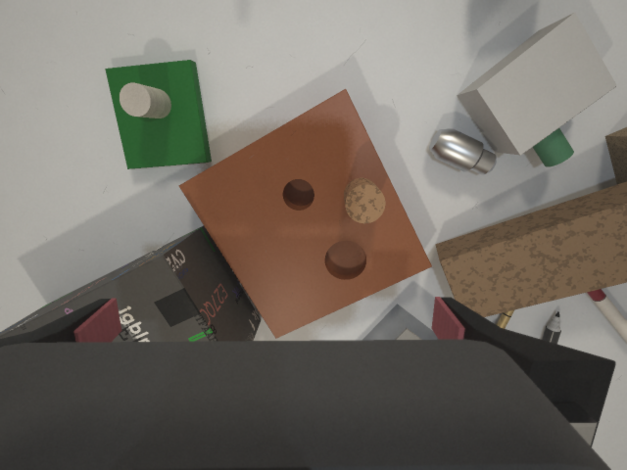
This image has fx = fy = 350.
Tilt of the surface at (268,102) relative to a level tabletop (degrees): 0
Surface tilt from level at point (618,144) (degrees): 90
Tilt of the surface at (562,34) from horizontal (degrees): 0
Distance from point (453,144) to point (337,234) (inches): 4
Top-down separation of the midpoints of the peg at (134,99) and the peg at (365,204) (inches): 6
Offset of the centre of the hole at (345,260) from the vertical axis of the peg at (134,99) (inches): 6
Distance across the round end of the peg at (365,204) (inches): 1
